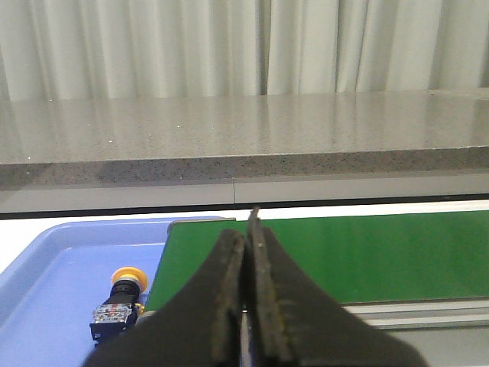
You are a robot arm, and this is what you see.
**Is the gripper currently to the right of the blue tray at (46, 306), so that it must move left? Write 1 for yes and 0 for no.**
1

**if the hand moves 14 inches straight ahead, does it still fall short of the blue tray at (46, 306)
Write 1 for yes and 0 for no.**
0

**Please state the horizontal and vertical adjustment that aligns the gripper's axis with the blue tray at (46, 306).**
8.2 inches to the left / 8.2 inches down

